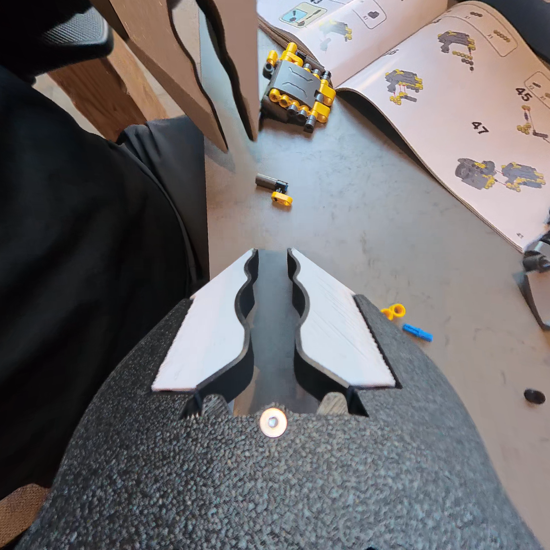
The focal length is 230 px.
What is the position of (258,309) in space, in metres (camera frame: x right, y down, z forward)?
(-0.011, 0.023, 0.153)

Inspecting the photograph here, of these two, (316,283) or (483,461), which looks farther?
(316,283)

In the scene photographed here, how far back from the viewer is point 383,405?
0.059 meters

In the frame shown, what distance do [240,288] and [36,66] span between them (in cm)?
37.7

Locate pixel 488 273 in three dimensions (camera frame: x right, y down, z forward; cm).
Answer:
(13.7, -0.1, 14.8)

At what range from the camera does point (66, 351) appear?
150mm

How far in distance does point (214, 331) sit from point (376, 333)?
5.6cm

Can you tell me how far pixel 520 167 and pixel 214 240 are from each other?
22.2 centimetres

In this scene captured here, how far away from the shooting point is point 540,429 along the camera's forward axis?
0.413 ft

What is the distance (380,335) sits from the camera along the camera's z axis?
0.079 meters

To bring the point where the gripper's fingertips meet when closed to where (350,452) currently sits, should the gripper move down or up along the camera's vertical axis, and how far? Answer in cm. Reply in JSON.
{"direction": "down", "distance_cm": 5.0}

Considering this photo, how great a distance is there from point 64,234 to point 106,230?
2.5 centimetres

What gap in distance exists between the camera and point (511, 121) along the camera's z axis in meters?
0.169

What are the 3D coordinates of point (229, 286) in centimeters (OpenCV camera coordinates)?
(-2.0, 0.5, 10.1)

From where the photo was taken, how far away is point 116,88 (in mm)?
690

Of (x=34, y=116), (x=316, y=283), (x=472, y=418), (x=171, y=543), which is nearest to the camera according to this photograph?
(x=171, y=543)

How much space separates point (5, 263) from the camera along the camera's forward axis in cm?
12.7

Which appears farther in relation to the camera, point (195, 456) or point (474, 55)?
point (474, 55)

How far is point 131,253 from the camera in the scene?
18.8 centimetres

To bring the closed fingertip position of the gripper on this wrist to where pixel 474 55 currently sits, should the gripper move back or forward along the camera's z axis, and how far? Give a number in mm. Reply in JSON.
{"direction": "forward", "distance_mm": 21}

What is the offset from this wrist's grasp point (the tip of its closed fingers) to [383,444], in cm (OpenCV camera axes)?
(2.3, 4.9, -10.5)

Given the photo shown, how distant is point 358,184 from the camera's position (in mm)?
170

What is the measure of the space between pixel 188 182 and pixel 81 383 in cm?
21.4

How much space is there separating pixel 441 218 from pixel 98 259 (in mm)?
242

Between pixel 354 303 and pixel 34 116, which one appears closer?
pixel 354 303

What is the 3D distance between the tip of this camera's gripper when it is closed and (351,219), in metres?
0.062

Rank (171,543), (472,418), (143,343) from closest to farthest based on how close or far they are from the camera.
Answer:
1. (171,543)
2. (143,343)
3. (472,418)
